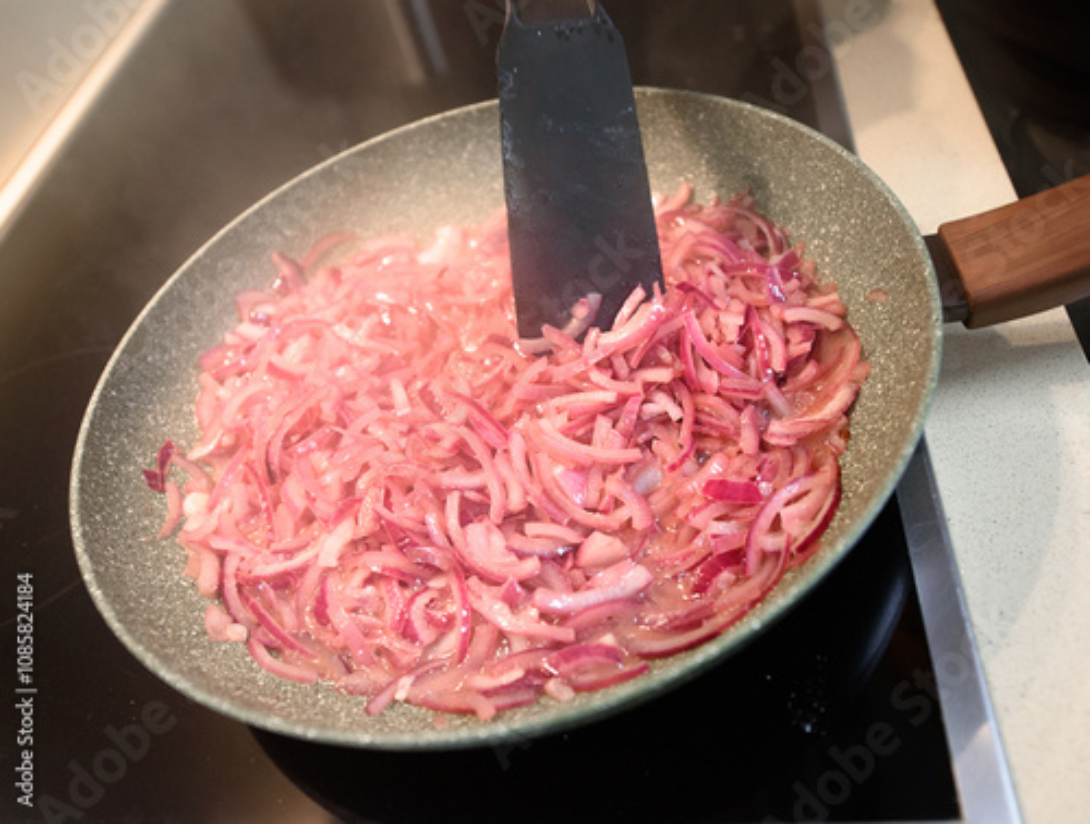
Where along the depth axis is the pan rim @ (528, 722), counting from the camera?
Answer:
roughly 35.3 cm
